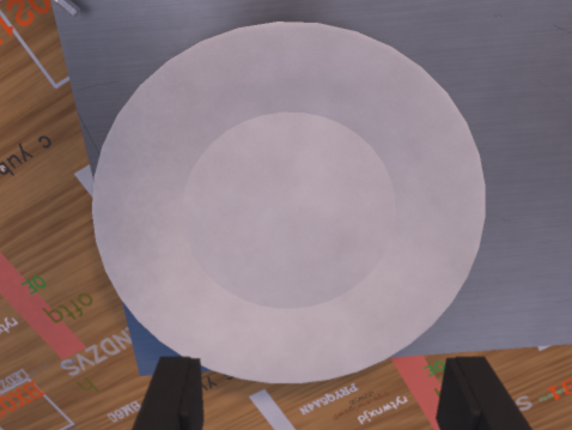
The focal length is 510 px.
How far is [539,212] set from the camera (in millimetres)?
326

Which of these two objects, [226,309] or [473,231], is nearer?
[473,231]

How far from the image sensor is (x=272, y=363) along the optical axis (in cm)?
34.7

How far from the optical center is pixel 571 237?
1.094 ft

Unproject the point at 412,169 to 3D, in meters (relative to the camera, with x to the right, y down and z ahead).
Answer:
(0.075, -0.027, 0.304)

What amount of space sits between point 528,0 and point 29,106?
282 mm

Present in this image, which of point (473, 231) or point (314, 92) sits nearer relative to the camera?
point (314, 92)

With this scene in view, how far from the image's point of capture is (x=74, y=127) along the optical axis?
0.980 ft

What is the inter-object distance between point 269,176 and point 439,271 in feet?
0.400

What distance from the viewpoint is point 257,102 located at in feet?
0.945

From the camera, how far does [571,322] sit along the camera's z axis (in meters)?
0.360

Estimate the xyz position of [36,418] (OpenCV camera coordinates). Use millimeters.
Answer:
(-187, 152, 384)

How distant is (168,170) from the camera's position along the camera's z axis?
0.301m

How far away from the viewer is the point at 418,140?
29.3 centimetres

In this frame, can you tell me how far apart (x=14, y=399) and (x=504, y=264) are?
360 mm

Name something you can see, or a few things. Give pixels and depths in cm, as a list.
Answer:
- plate (288,203): 31.5 cm

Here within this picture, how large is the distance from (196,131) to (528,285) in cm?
24.1
